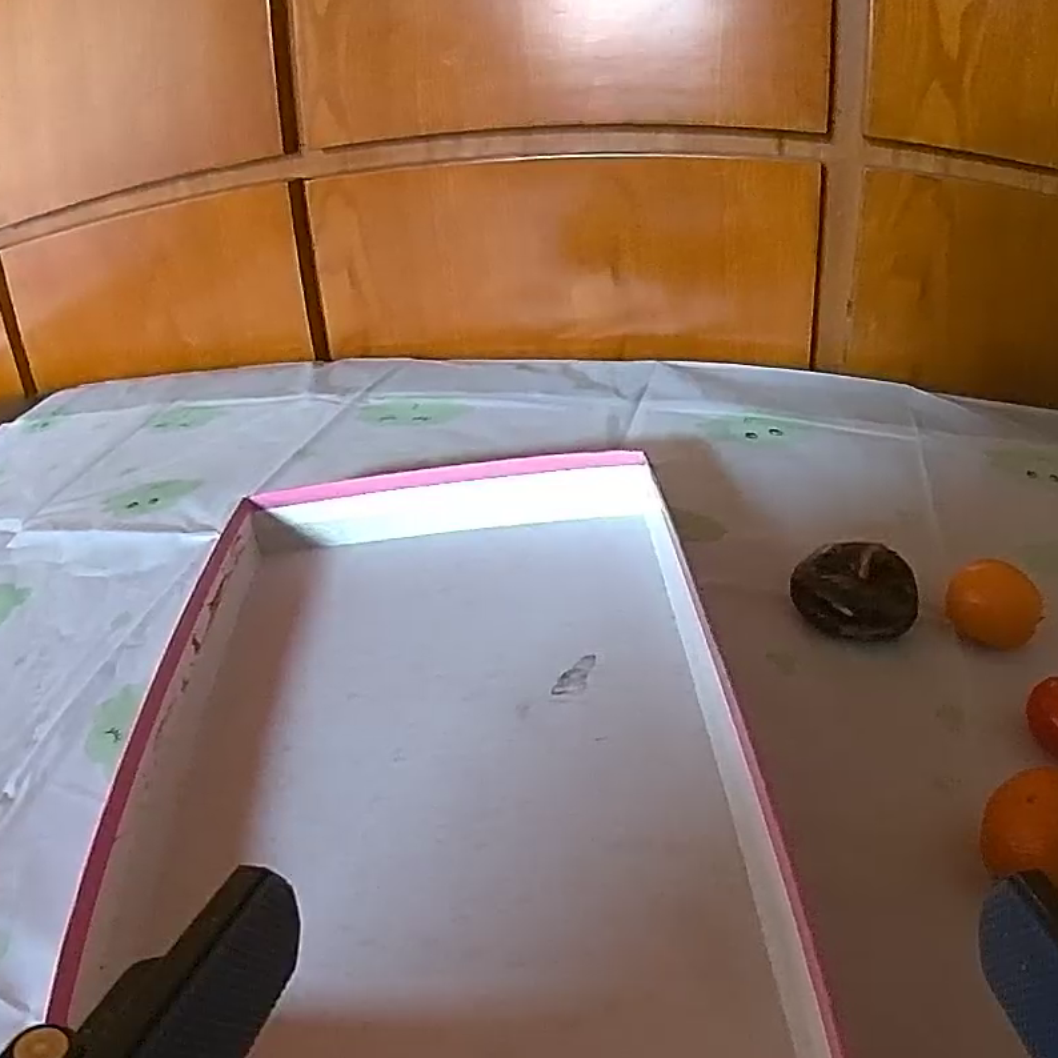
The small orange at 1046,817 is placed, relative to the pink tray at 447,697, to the right in this shot.
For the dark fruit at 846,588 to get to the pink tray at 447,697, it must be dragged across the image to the left.
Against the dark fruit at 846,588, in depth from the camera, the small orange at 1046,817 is closer.
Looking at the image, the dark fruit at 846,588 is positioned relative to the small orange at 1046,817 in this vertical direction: up.
